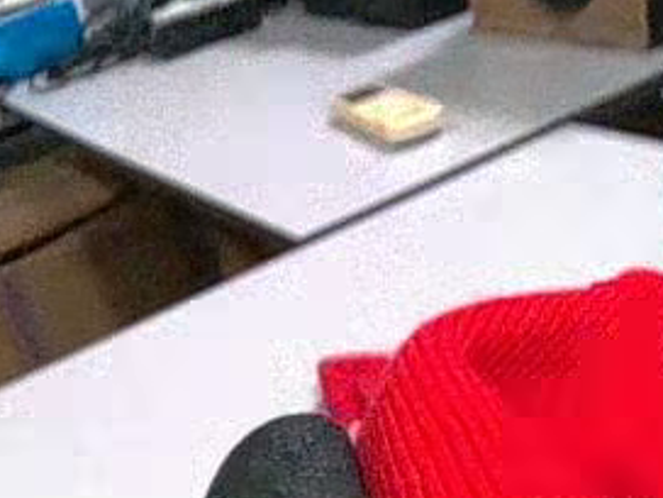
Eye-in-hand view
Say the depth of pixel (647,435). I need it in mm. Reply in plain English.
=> The depth is 91 millimetres.
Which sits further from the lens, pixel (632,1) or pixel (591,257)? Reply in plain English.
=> The farther one is pixel (632,1).
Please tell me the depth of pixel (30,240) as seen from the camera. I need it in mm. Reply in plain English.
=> Close to 1225 millimetres.
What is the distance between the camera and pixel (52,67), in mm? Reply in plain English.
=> Pixel (52,67) sits about 1289 millimetres away.
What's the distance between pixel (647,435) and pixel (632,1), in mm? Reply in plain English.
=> Roughly 797 millimetres.
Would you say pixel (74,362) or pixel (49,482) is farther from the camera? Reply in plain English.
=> I think pixel (74,362).
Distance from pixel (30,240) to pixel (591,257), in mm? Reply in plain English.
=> That's roughly 847 millimetres.
